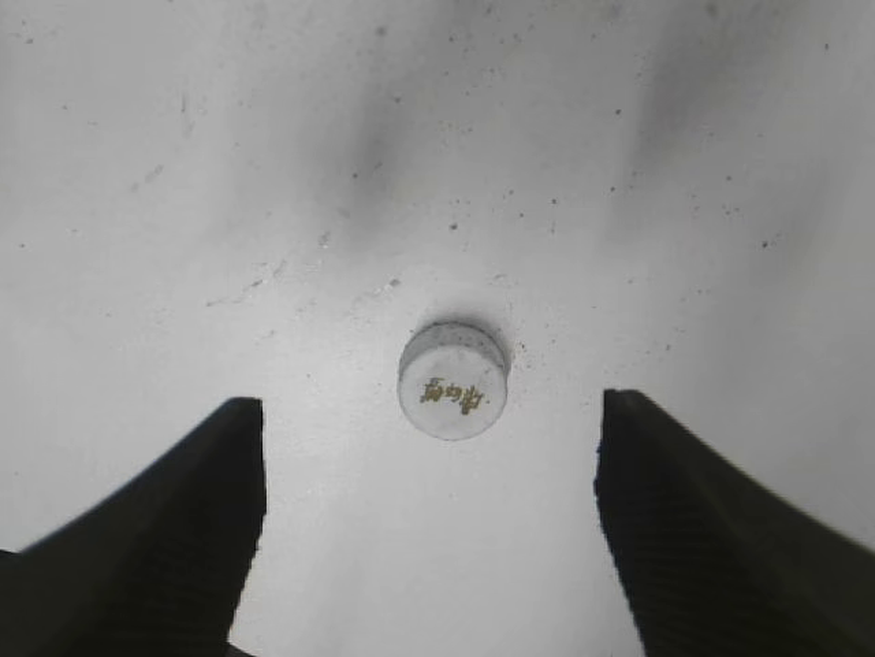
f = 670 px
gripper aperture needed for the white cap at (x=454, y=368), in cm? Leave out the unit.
2.6
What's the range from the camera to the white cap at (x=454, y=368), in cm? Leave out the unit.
16.4
